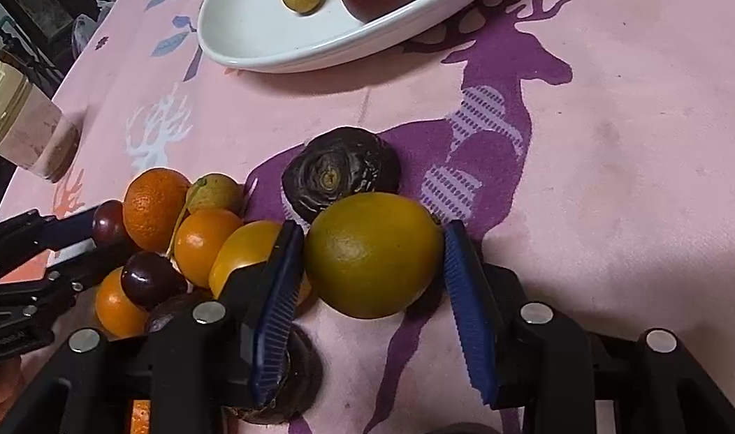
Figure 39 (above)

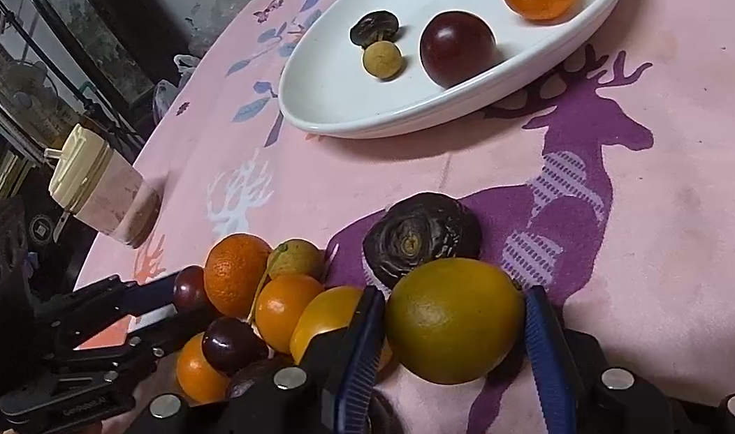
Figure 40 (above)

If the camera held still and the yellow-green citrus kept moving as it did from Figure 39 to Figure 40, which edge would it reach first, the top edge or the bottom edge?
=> The bottom edge
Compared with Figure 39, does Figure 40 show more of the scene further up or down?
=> Up
